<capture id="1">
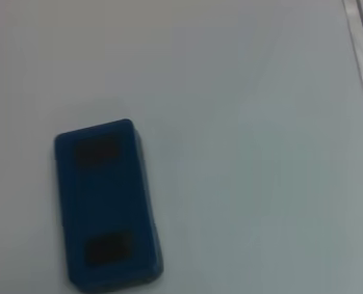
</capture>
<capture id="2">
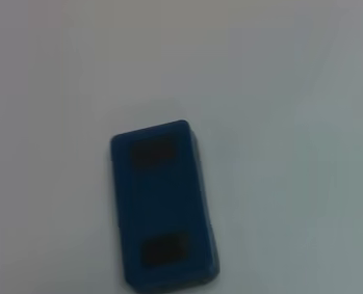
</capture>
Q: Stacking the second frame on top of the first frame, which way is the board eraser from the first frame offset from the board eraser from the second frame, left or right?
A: left
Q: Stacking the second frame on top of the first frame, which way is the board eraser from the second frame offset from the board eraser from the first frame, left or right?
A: right
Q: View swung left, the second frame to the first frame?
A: no
